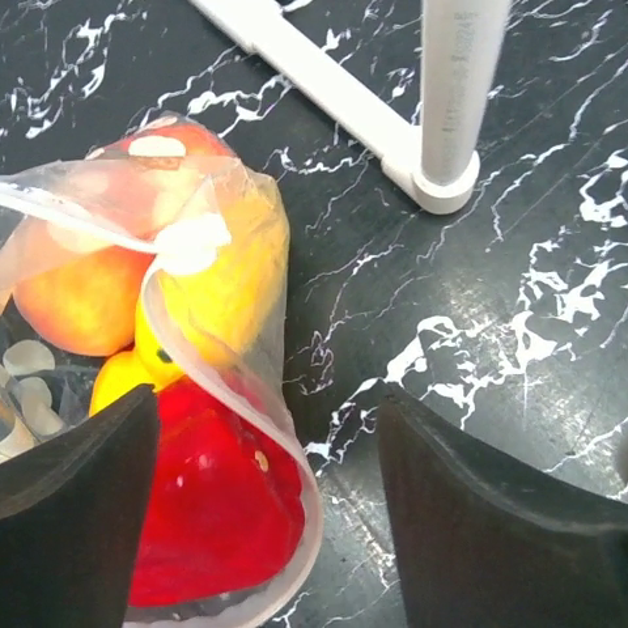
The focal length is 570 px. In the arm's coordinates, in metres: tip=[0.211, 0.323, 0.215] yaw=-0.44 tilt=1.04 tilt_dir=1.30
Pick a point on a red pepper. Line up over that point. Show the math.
Red pepper: pixel (224, 520)
Where the gripper would land: (358, 396)
Error right in the picture: about -0.025 m
Error up in the picture: about -0.041 m
Picture right, in the arm's axes = (cos(yaw), sin(yaw)) = (cos(-0.44), sin(-0.44)) = (0.905, -0.426)
Picture up, in the arm's axes = (-sin(yaw), cos(yaw)) = (0.426, 0.905)
Move = error right * picture right + error up * picture up = -0.025 * (0.905, -0.426) + (-0.041) * (0.426, 0.905) = (-0.040, -0.026) m
Target = tip + move = (0.211, 0.323) + (-0.040, -0.026) = (0.171, 0.297) m
Distance to move = sqrt((-0.040)^2 + (-0.026)^2) = 0.048 m
Lined up to begin with (within 0.02 m)? 0.048 >= 0.02, so no
